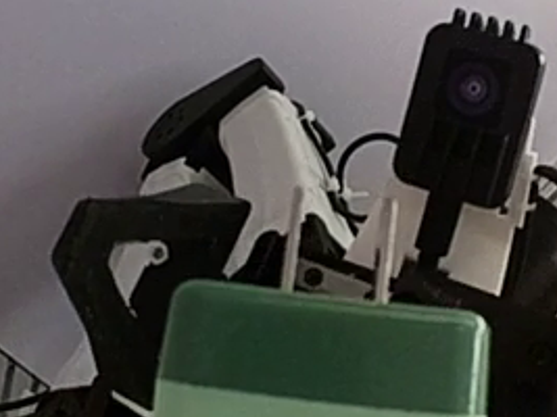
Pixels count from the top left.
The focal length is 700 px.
Which is nearest the camera out of the surface at (207, 111) and the surface at (501, 115)? Answer in a sentence.
Answer: The surface at (501, 115) is nearer.
Which is nearest the camera out of the surface at (253, 395) and the surface at (119, 163)? Answer in a sentence.
Answer: The surface at (253, 395) is nearer.
Which is nearest the camera out of the surface at (26, 96) and the surface at (426, 155)? Answer in a sentence.
Answer: The surface at (426, 155) is nearer.
So how far away from us is the surface at (184, 130) in this picture? In inches, please. Round it. Answer in a sentence.
Answer: It's about 21 inches away.
